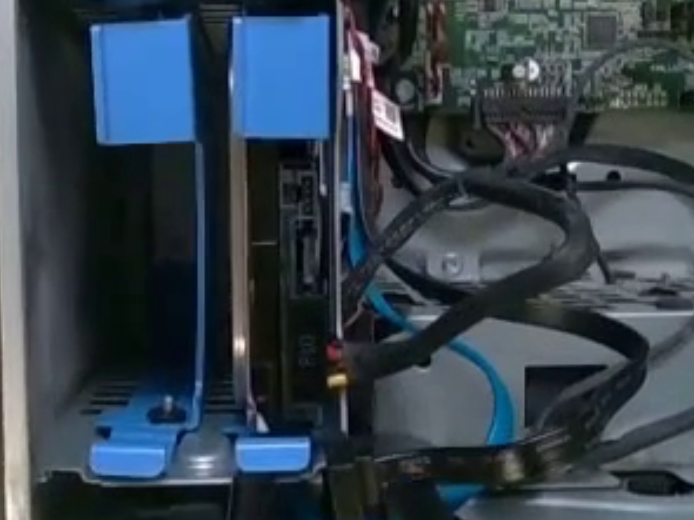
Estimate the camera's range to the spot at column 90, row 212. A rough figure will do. 28 cm
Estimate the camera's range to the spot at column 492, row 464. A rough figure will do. 18 cm
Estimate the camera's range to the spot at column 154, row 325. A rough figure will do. 35 cm
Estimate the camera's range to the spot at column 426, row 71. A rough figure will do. 34 cm
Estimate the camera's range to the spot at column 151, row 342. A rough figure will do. 35 cm
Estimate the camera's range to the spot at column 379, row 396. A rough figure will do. 26 cm
